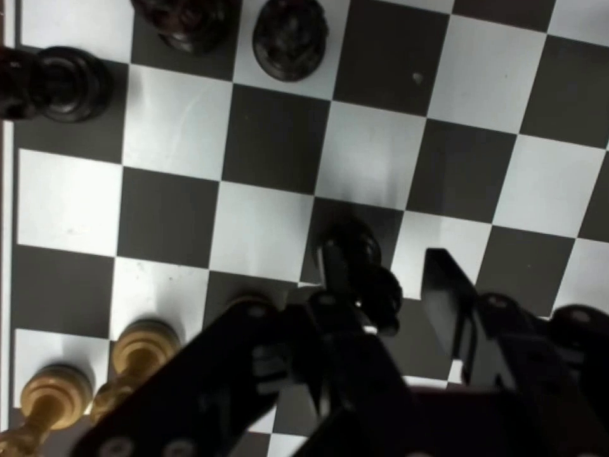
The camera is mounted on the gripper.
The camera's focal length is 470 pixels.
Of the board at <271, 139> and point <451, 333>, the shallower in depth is point <451, 333>.
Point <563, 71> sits 18.6 cm from the camera.
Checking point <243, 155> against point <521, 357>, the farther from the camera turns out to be point <243, 155>.
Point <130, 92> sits 18.1 cm from the camera.
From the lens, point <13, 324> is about 20.4 cm away.
